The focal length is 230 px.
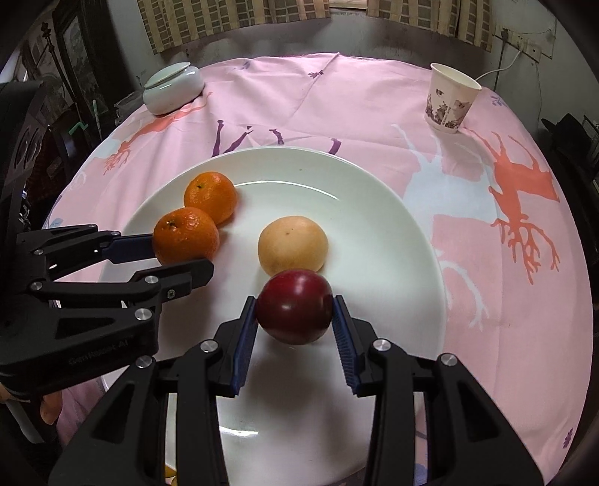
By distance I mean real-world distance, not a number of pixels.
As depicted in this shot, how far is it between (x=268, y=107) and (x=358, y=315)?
1.004ft

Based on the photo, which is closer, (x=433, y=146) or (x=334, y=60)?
(x=433, y=146)

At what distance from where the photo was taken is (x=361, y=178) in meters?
0.163

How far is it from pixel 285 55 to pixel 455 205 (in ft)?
3.367

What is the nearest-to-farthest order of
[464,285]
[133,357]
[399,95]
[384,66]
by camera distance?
[133,357] → [464,285] → [399,95] → [384,66]

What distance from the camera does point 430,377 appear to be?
61 mm

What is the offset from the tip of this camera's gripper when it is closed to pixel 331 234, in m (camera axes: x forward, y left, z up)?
(0.039, -0.025, 0.044)

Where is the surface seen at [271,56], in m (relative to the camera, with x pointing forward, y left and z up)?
(0.785, 0.115, 0.861)

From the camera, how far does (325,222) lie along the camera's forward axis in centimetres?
17.3

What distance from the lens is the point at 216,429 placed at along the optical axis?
0.044 m

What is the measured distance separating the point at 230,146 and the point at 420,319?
255 millimetres

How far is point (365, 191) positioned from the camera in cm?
16.2

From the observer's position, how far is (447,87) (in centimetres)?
17.9

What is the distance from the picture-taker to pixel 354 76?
0.325 metres

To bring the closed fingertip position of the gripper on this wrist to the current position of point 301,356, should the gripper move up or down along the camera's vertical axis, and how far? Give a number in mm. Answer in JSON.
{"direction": "down", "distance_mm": 33}

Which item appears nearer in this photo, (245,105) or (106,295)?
(106,295)

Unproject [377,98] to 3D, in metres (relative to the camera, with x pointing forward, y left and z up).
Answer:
(0.280, -0.121, 0.219)

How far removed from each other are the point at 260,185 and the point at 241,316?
0.412 ft

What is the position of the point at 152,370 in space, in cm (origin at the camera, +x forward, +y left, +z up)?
(5.8, 4.8, -4.2)

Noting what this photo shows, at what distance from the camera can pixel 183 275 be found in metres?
0.114

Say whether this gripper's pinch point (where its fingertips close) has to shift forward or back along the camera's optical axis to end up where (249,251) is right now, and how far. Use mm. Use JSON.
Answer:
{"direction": "forward", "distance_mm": 43}

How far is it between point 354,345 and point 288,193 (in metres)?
0.137

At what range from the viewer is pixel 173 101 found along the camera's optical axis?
0.344m

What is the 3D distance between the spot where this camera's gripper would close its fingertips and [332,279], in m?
0.035

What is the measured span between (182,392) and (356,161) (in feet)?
0.735

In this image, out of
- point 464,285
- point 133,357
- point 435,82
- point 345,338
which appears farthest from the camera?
point 435,82

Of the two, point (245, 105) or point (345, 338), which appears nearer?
point (345, 338)
